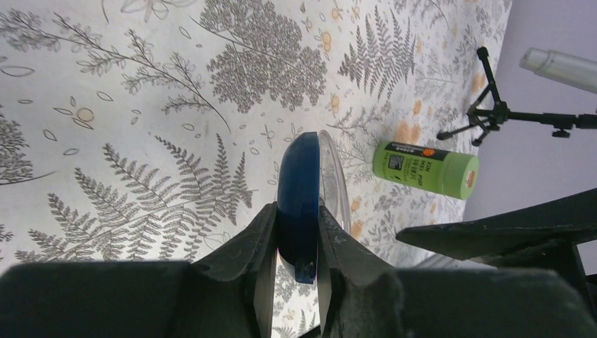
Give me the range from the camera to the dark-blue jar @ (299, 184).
12.1 cm
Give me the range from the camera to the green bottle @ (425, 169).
33.6 cm
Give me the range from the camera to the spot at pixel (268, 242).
10.2 cm
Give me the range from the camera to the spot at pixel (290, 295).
32.4 cm
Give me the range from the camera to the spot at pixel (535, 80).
63.1 cm
